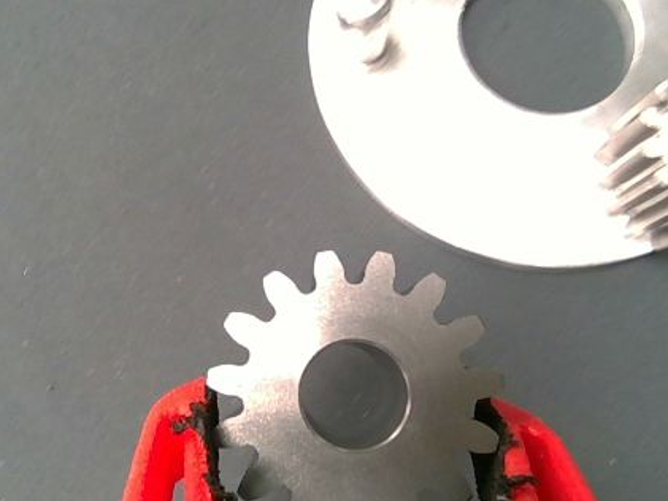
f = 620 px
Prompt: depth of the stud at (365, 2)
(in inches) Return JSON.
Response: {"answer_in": 6.4}

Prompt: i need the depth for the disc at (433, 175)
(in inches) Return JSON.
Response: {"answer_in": 7.1}

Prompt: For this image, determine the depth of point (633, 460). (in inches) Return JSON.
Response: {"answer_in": 6.7}

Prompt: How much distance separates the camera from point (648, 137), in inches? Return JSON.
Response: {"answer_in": 6.3}

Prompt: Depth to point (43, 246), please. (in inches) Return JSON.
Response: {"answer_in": 7.1}

